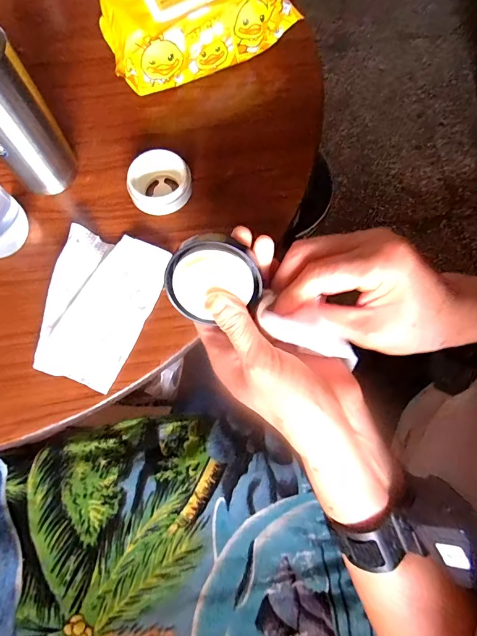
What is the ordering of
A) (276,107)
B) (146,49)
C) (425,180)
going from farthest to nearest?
(425,180) → (276,107) → (146,49)

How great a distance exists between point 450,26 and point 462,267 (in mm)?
1239

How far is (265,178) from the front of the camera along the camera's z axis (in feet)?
1.314

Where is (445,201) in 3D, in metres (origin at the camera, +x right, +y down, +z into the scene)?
(0.666, -0.383, 1.216)

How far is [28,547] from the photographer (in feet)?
1.770

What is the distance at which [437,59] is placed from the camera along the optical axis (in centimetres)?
144.2

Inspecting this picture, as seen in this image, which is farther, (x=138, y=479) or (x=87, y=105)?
(x=138, y=479)

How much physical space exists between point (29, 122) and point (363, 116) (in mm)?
1311

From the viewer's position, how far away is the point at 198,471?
57.2 centimetres

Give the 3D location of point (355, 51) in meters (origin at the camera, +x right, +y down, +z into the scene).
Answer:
(0.458, -1.051, 1.421)

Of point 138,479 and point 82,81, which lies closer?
point 82,81

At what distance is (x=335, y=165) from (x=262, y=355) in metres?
1.175

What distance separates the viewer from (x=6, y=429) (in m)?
0.324

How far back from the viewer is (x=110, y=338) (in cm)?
34.7

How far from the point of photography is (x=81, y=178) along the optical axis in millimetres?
400

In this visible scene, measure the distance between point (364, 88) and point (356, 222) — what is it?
60.7 centimetres

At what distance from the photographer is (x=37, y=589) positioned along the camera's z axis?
52.6cm

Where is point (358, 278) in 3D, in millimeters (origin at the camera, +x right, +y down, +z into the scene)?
(72, -25, 228)

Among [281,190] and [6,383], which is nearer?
[6,383]

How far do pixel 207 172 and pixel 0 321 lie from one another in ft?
0.865

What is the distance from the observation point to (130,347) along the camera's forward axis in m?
0.345

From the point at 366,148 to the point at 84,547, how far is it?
1.357m

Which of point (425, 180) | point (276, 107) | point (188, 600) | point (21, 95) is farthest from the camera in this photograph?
point (425, 180)
